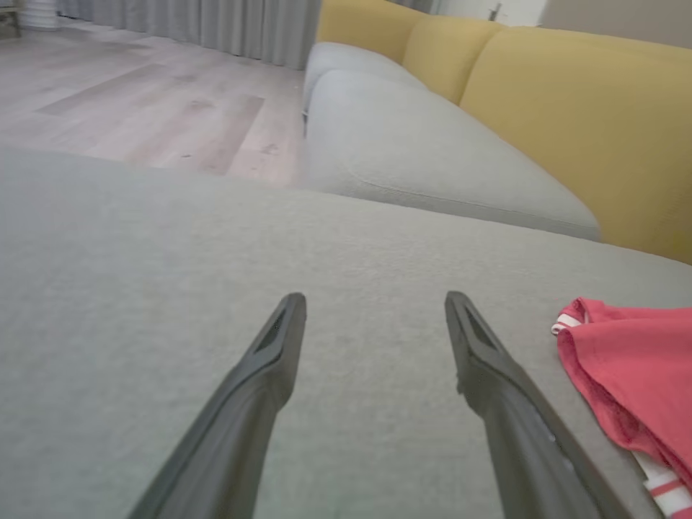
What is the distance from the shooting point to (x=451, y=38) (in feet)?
5.514

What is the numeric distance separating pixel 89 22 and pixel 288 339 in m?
4.071

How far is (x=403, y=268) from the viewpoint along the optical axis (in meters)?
0.274

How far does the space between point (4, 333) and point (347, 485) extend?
17.5 cm

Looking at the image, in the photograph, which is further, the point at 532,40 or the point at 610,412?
the point at 532,40

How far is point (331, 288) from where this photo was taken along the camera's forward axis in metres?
0.237

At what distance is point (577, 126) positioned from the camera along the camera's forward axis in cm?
82.1

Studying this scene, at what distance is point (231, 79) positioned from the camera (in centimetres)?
237.9

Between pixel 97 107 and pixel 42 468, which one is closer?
pixel 42 468

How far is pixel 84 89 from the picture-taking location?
1.631m

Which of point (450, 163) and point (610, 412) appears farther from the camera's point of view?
point (450, 163)

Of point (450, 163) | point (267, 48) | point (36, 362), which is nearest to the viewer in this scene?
point (36, 362)

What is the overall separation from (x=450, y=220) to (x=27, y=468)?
36.7 centimetres

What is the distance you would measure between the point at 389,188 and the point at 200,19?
3415mm

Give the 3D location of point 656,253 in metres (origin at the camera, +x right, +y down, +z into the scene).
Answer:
(0.602, -0.013, 0.627)

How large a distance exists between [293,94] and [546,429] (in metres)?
2.650

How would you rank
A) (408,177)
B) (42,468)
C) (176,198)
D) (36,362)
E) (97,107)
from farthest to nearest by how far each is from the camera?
1. (97,107)
2. (408,177)
3. (176,198)
4. (36,362)
5. (42,468)

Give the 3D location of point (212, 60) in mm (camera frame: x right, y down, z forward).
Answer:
(-1012, -1516, 2783)

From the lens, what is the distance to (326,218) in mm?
326

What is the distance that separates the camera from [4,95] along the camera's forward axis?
1.395 meters

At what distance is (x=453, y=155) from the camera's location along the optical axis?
658mm

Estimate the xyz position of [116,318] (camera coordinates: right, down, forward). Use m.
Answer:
(-0.119, 0.031, 0.188)

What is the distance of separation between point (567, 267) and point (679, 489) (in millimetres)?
225
